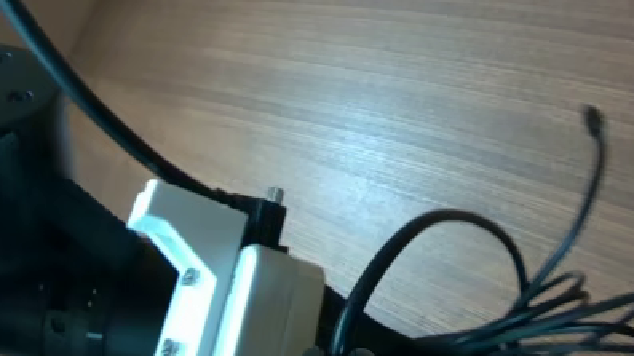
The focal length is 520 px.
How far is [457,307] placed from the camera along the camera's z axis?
426 mm

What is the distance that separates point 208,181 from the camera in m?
0.62

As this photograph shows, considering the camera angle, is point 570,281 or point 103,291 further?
point 570,281

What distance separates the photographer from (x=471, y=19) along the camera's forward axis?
19.44 inches

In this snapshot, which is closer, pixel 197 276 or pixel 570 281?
pixel 197 276

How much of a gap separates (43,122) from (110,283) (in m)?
0.07

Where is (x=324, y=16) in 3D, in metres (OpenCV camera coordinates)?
(0.010, -0.185, 0.595)

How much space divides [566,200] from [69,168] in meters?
0.36

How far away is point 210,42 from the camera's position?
2.261 feet

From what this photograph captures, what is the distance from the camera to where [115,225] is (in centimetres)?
20.4

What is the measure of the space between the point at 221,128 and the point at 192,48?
14.6cm

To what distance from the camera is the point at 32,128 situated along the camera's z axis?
0.16 meters

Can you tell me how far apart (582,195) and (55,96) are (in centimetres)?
37.5

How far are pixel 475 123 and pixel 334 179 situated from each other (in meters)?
0.15

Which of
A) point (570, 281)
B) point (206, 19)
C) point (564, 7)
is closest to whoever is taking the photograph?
point (570, 281)

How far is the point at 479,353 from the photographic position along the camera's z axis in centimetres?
19.7

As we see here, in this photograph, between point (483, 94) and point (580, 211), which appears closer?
point (580, 211)

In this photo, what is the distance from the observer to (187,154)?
65.2 cm

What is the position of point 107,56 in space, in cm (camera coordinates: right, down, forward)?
(-32.0, -18.6, 81.0)

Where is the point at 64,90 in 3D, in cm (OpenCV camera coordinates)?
(-8.2, -2.9, 17.2)

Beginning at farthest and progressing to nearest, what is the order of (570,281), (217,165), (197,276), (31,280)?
(217,165) → (570,281) → (31,280) → (197,276)

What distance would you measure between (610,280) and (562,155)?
0.10 metres

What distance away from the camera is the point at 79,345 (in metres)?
0.20
